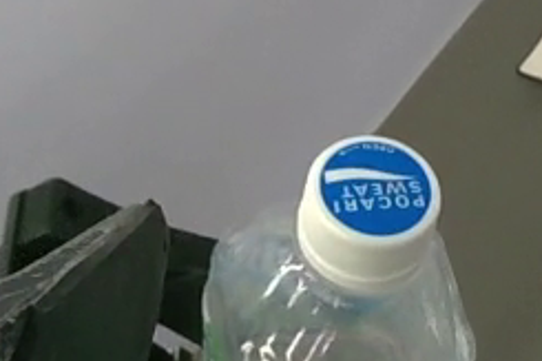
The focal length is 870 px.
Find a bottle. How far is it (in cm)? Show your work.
Position in the image: (339, 344)
Opposite edges: (204, 316), (457, 294)
Size in the image = sqrt((457 - 204)^2 + (316 - 294)^2) = 254 px
Real size ≈ 6.5 cm
Depth = focal length * real size / size in the image = 870 * 6.5 / 254 = 22.3 cm
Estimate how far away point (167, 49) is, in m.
0.765
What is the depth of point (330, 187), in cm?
18.6
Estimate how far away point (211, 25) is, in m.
0.784
